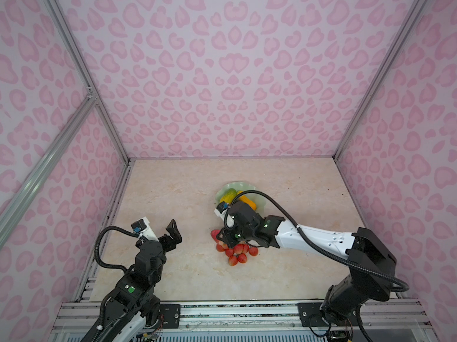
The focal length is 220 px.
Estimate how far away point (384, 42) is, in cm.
82.6
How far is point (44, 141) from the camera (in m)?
0.714
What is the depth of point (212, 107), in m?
1.033
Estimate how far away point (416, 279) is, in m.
0.792
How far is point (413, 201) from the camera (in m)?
0.797
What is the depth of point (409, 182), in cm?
81.1
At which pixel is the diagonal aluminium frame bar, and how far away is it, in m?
(59, 140), 0.747 m
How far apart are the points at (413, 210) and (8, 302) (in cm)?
129.9
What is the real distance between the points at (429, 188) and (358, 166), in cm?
37.0
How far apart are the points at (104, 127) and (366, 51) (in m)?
1.168
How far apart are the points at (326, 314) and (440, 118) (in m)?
0.706
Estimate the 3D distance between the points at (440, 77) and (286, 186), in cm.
65.6
